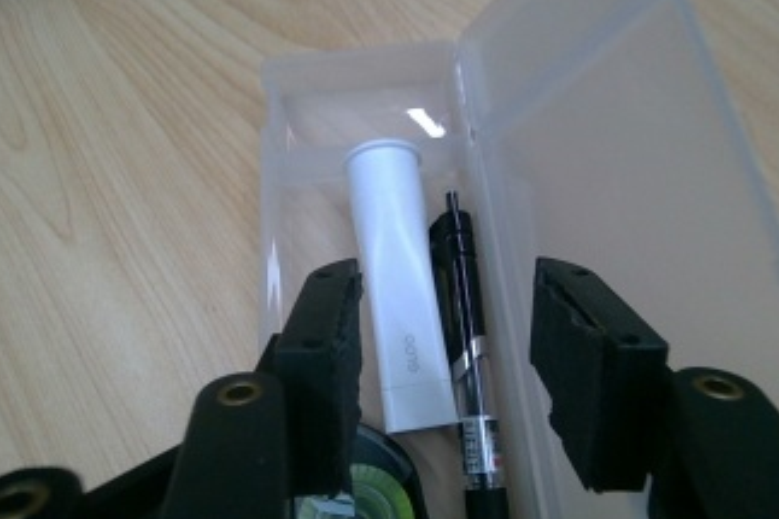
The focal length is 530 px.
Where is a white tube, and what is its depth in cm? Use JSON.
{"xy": [382, 162], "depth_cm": 16.9}
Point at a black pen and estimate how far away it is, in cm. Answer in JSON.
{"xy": [452, 242], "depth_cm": 17.3}
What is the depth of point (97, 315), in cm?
17.6
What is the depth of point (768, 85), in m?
0.204
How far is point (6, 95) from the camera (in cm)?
21.1
